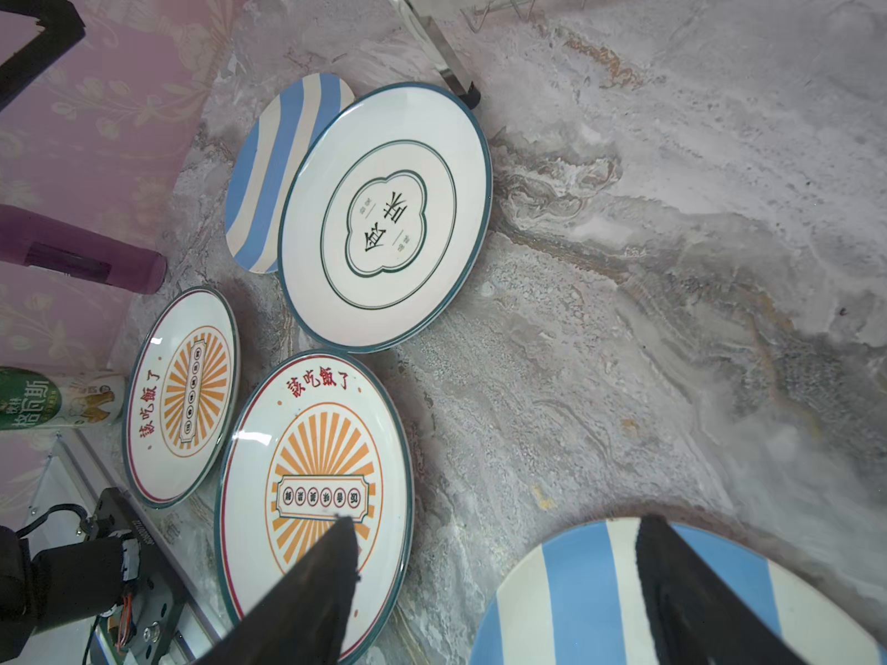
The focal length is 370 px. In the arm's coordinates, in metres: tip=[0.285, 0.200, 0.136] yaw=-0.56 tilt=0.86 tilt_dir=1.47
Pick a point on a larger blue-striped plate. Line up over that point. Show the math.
Larger blue-striped plate: at (582, 599)
Spot straight below the gripper: (595, 485)
Gap right in the image ~ -0.010 m
Gap up in the image ~ -0.051 m
Image right, in the arm's axes = (cos(yaw), sin(yaw)) = (cos(-0.56), sin(-0.56)) = (0.847, -0.531)
Image up, in the arm's axes = (-sin(yaw), cos(yaw)) = (0.531, 0.847)
Move = gap right * image right + gap up * image up = -0.010 * (0.847, -0.531) + (-0.051) * (0.531, 0.847) = (-0.036, -0.038) m
Target = tip + move = (0.285, 0.200) + (-0.036, -0.038) = (0.249, 0.162) m
Distance to move = sqrt((-0.036)**2 + (-0.038)**2) = 0.052 m
Lined up before the move (within 0.02 m)? 0.052 >= 0.02, so no
